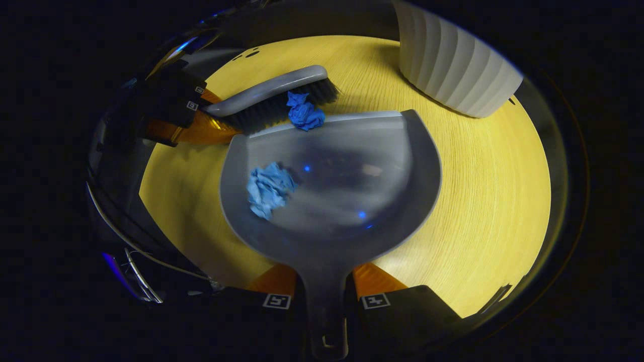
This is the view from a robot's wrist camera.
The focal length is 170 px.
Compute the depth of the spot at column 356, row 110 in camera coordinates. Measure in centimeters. About 16.3 cm from the camera.
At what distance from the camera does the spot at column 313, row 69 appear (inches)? 4.4 in.
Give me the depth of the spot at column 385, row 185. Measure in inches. The camera is 5.5 in from the spot at column 385, row 185.
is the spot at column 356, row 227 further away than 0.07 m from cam yep
